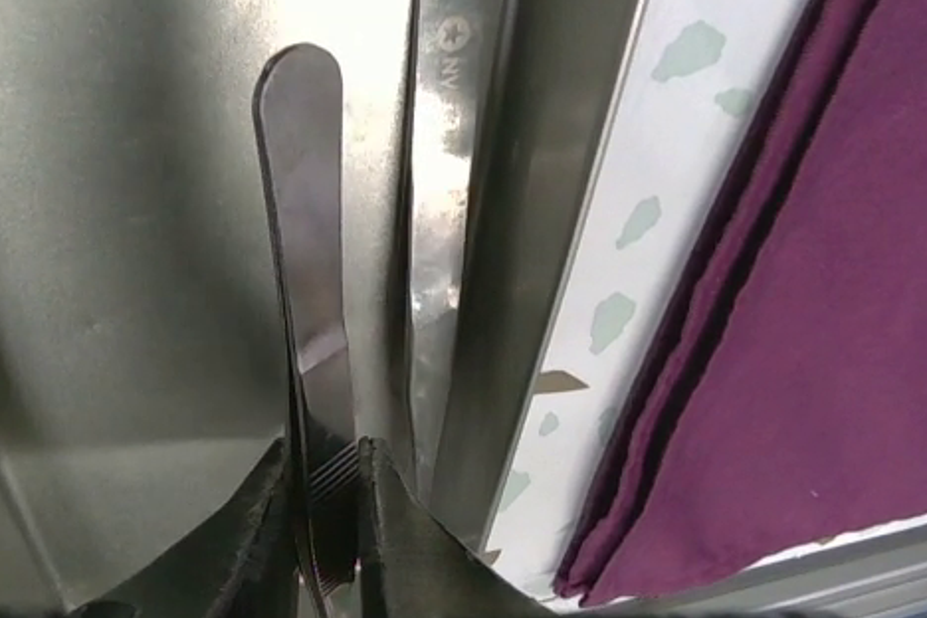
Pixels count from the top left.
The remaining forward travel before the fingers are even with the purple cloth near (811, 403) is 3.7 centimeters.
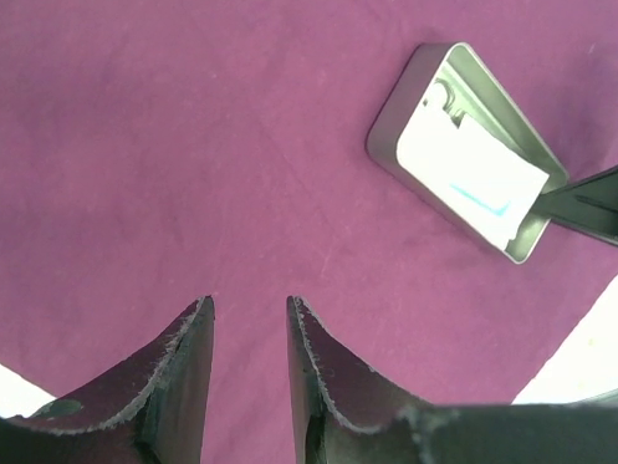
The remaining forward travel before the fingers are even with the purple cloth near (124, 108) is 12.4 centimeters.
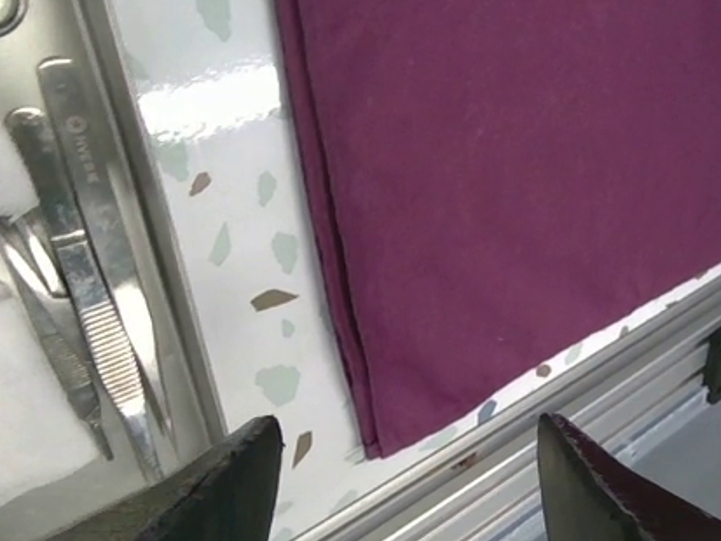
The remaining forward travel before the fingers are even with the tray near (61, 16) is 9.5 centimeters.
